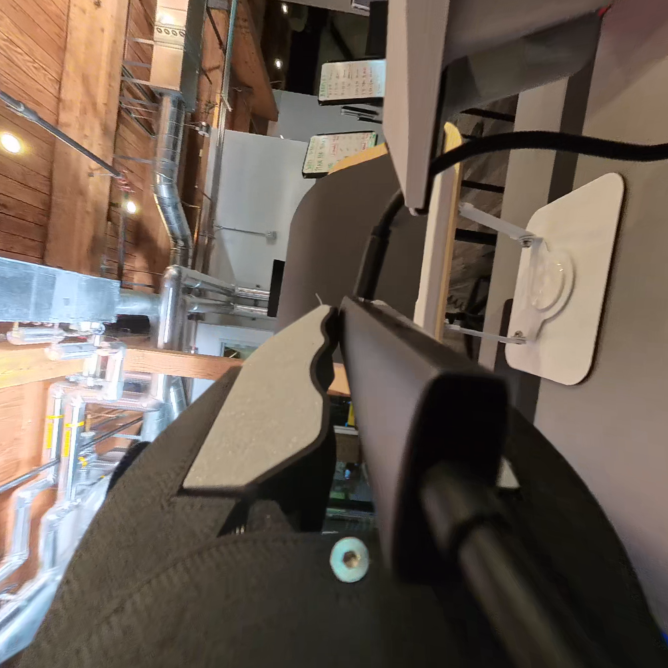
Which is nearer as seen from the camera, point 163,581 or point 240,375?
point 163,581

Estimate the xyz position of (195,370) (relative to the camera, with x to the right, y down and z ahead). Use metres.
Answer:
(-1.147, 0.311, 2.773)

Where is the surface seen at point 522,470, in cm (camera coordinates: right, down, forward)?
(3.9, 2.8, 6.3)

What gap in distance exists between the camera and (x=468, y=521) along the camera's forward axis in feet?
0.14

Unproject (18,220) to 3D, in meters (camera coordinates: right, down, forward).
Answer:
(-2.364, -0.851, 2.587)

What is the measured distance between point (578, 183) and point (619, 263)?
13.5 centimetres

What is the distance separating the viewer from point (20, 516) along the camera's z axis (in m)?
2.44

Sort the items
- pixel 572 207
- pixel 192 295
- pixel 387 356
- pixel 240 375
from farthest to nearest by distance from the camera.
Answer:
pixel 192 295
pixel 572 207
pixel 240 375
pixel 387 356

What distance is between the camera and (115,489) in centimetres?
6.6

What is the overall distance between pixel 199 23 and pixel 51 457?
4.02 metres

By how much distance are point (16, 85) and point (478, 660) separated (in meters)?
3.75

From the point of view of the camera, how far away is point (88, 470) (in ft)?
10.61

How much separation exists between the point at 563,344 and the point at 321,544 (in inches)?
15.98

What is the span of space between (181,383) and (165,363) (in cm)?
101.2

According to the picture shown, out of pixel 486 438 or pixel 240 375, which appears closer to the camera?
pixel 486 438

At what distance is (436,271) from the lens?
0.34m

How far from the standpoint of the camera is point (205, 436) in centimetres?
7.4

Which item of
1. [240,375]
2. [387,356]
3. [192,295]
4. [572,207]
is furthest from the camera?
[192,295]

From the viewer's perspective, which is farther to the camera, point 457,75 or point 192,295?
point 192,295

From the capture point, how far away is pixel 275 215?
463.8 cm

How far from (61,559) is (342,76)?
3799mm

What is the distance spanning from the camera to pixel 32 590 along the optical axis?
2.34 meters

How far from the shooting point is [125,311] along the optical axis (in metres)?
2.71
